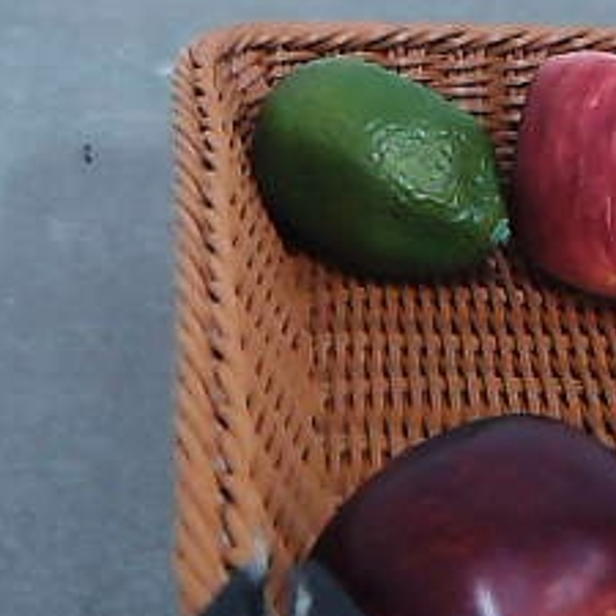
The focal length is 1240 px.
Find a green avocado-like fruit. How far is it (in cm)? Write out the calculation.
Location: (373, 168)
Edge pixels: (260, 115), (505, 238)
Size in pixels = sqrt((505 - 260)^2 + (238 - 115)^2) = 274 px
True size: about 8.1 cm
Distance from the camera = focal length * true size / size in pixels = 1240 * 8.1 / 274 = 36.7 cm
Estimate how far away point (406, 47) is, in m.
0.407
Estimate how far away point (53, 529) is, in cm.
29.8
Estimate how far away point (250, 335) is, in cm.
26.8
